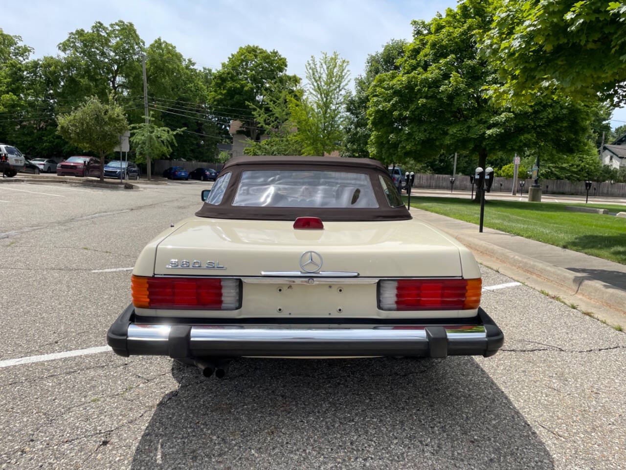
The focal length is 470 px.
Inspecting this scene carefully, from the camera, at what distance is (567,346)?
404 centimetres

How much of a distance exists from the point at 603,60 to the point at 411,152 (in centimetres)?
1852

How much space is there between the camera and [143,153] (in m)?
39.4

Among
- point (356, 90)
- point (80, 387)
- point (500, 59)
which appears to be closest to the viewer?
point (80, 387)

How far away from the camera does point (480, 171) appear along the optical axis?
10.7 metres

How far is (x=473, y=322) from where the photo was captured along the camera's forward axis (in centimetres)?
266

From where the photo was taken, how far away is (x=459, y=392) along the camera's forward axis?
3098 mm

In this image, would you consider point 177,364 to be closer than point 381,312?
No

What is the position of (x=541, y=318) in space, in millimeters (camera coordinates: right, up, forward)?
(2355, -866, 4820)

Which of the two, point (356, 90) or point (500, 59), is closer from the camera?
point (500, 59)

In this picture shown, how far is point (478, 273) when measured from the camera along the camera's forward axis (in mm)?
2627

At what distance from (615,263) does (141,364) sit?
7.00 m

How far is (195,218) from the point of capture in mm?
3443

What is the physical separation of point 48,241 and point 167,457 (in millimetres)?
7480

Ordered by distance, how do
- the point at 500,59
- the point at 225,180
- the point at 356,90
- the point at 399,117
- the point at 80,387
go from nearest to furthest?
the point at 80,387, the point at 225,180, the point at 500,59, the point at 399,117, the point at 356,90

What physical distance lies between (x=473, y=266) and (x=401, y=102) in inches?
899

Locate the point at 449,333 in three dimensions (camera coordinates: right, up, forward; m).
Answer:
(0.74, -0.53, 2.52)

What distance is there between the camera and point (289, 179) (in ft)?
12.1

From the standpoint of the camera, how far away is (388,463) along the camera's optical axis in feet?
7.61

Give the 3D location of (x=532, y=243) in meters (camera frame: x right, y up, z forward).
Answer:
(4.26, -0.17, 9.08)

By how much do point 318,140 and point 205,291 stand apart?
26.0 meters

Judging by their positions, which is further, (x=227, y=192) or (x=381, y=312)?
(x=227, y=192)

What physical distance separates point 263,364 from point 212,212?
1183 millimetres
